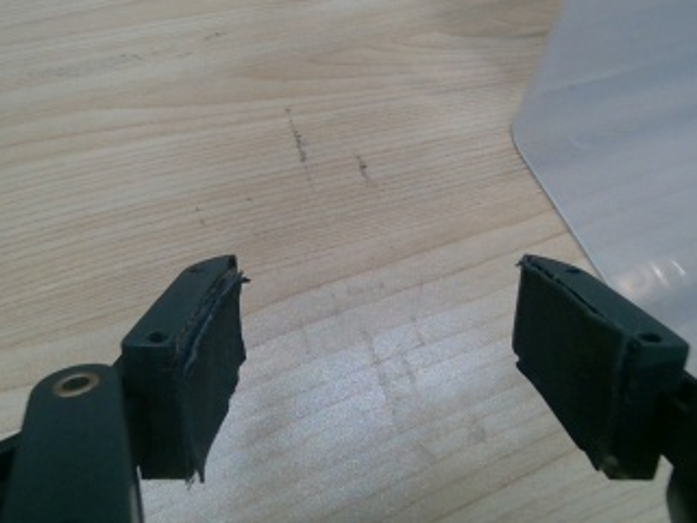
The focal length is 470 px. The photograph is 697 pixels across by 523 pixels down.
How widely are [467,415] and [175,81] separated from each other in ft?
0.62

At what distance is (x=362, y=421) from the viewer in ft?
0.49

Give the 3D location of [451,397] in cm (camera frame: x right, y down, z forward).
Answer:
(3.3, 4.3, 15.1)

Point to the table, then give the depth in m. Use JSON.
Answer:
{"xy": [86, 164], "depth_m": 0.190}

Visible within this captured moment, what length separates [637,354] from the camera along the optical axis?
0.07 metres

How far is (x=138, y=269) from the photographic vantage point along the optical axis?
0.560 feet

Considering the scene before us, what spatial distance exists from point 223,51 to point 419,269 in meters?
0.15

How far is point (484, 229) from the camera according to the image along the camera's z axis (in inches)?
6.89

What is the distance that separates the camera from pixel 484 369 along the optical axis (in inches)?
6.01

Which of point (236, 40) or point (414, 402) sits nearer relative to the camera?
point (414, 402)

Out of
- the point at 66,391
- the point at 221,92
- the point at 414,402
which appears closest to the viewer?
the point at 66,391

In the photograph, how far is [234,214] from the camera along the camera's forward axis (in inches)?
7.36

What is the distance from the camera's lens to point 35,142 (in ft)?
0.63

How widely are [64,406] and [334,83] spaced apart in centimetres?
18.7

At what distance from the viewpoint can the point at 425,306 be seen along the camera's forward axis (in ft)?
0.54

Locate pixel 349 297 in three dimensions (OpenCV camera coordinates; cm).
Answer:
(0.0, 1.3, 16.9)

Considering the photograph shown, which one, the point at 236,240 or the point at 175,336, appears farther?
the point at 236,240

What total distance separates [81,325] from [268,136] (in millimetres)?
107
